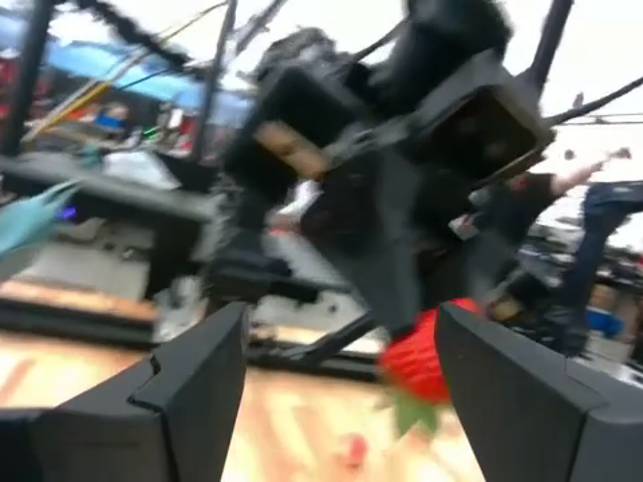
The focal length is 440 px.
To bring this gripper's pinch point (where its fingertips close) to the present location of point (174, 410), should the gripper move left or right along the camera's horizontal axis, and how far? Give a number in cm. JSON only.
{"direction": "left", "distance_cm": 2.6}

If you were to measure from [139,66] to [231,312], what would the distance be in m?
1.12

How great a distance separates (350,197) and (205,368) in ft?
0.41

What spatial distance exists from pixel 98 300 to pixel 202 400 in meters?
0.66

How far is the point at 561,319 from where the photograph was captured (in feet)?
2.67

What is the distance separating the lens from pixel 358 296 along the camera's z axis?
168mm

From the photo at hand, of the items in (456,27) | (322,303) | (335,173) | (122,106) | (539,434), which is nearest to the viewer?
(539,434)

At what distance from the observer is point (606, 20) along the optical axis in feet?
11.47

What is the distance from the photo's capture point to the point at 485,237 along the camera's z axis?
8.10 inches

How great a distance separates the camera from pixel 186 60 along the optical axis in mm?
1078

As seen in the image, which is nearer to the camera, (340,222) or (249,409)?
(340,222)

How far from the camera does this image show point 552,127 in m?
0.20

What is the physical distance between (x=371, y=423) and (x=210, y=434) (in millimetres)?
521

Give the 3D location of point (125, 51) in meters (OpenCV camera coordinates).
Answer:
(-0.455, -0.438, 0.982)

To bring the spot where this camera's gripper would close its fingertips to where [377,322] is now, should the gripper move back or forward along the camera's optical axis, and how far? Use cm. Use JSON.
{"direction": "forward", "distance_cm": 4.6}

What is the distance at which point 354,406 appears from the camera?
1.919 feet

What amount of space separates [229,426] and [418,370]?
7.1 centimetres

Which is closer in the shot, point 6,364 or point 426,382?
point 426,382

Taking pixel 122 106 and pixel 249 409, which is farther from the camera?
pixel 122 106

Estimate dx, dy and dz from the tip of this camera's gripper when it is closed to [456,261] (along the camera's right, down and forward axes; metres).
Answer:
(0.058, -0.010, 0.097)

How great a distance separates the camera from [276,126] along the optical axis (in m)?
0.19

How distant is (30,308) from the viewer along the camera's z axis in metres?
0.54

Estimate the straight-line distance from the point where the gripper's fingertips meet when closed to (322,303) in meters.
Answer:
0.88

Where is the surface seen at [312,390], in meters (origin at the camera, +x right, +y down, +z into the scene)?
(-0.013, 0.204, 0.590)

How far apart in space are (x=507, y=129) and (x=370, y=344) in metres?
0.65

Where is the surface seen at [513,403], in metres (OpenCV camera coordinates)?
(0.033, 0.028, 0.075)

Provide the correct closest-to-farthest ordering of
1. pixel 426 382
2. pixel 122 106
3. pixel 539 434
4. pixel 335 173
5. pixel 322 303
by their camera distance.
1. pixel 539 434
2. pixel 426 382
3. pixel 335 173
4. pixel 322 303
5. pixel 122 106
